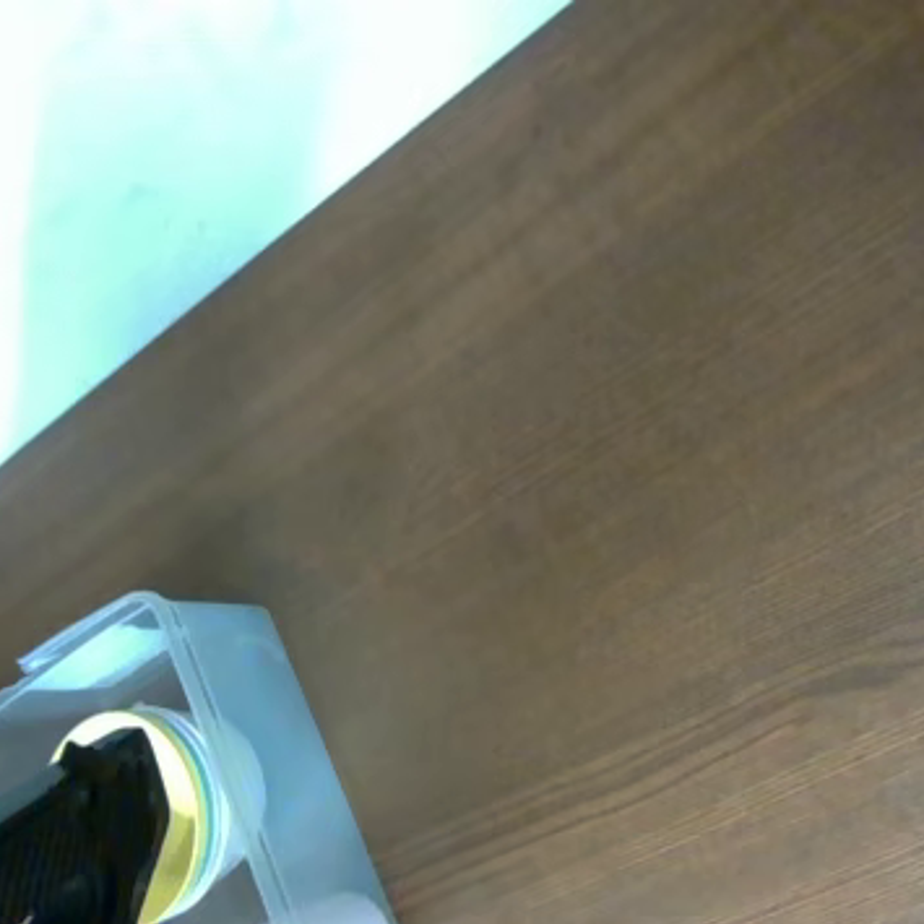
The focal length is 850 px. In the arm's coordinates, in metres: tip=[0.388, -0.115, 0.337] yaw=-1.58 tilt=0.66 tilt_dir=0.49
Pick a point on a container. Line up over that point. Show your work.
Container: pixel (178, 662)
Spot straight below the gripper: (817, 628)
Gap right in the picture ~ -0.312 m
Gap up in the picture ~ -0.021 m
Picture right, in the arm's axes = (cos(yaw), sin(yaw)) = (cos(-1.58), sin(-1.58)) = (-0.009, -1.000)
Picture up, in the arm's axes = (-sin(yaw), cos(yaw)) = (1.000, -0.009)
Move = gap right * picture right + gap up * picture up = -0.312 * (-0.009, -1.000) + (-0.021) * (1.000, -0.009) = (-0.018, 0.312) m
Goal = tip + move = (0.388, -0.115) + (-0.018, 0.312) = (0.370, 0.197) m
Distance to move = sqrt((-0.018)**2 + 0.312**2) = 0.313 m
Lined up before moving (within 0.02 m)? 0.313 >= 0.02, so no
